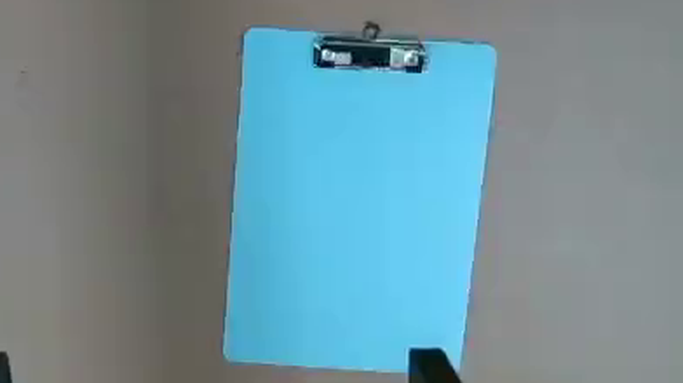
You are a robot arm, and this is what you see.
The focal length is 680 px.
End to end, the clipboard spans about 321mm.
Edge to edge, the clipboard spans 224mm.
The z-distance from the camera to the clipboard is 601mm.
